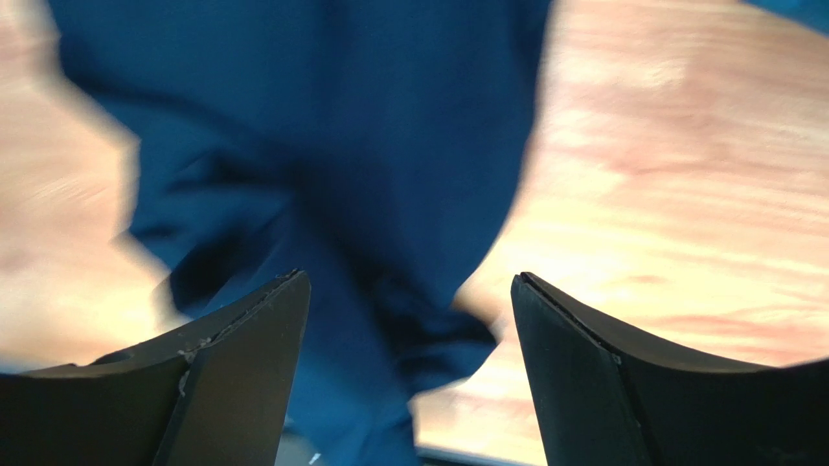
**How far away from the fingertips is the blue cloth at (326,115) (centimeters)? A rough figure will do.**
11

